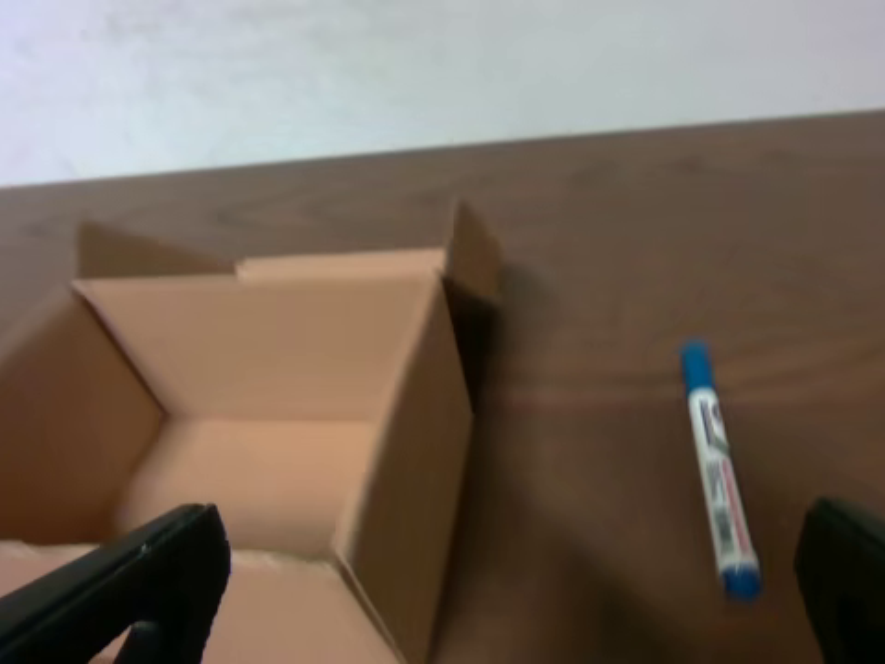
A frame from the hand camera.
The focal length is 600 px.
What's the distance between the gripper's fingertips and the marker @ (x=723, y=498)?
0.187 m

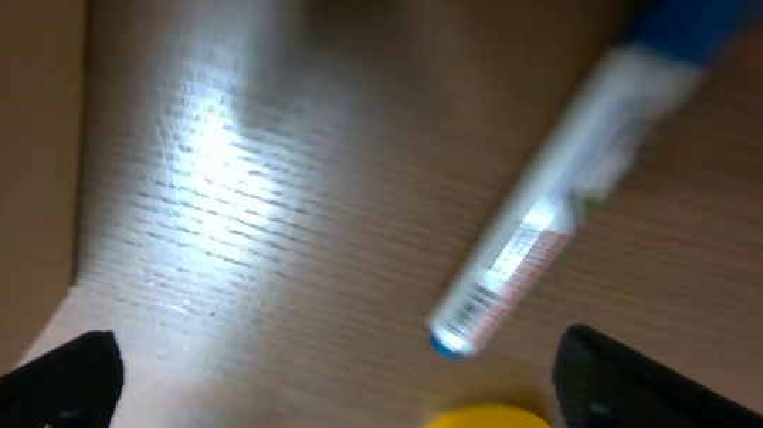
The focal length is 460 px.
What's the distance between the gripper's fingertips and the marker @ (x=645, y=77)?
0.087 m

